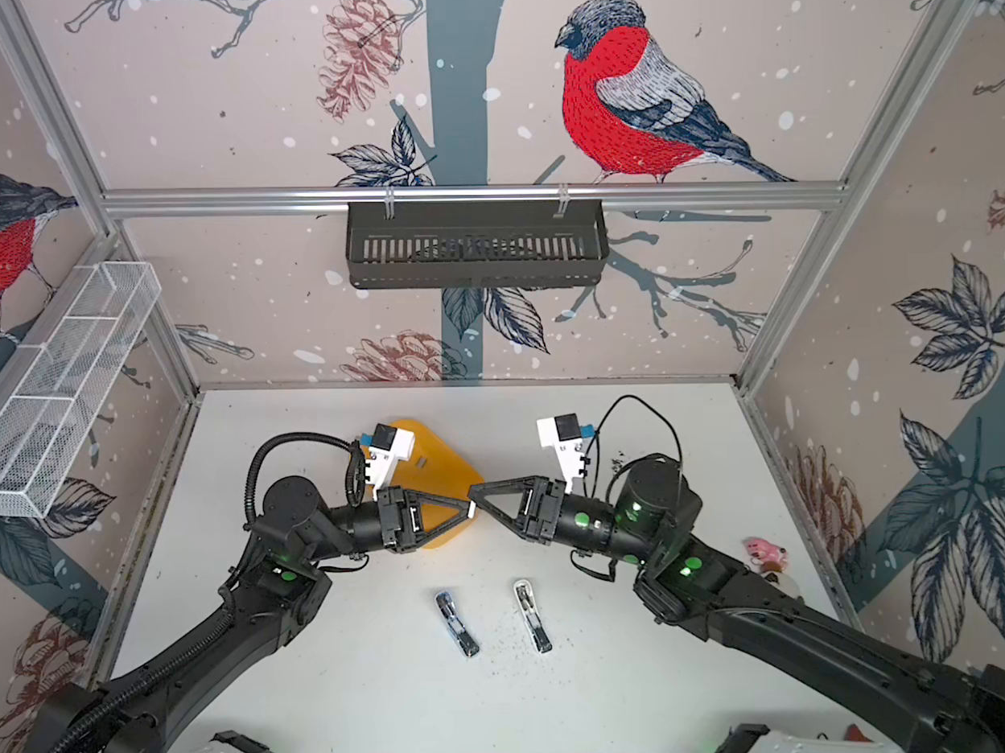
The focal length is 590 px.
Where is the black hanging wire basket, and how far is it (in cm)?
(426, 244), 108.1 cm
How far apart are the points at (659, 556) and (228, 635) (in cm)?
41.1
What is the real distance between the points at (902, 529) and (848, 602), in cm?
19.4
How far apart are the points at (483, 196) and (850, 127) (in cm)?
55.3
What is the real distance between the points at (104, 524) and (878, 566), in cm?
125.2
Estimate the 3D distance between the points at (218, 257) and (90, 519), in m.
0.498
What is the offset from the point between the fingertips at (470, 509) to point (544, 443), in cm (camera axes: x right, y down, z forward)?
8.2, -7.6, -1.4
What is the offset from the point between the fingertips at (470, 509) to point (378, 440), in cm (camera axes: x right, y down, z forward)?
-10.6, -7.9, 1.2
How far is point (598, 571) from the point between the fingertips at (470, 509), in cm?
15.4
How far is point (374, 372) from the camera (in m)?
1.260
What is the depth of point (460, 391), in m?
1.260
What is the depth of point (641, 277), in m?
1.095
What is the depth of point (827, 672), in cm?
47.5
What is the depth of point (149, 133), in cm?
88.6
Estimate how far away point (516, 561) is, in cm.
96.9
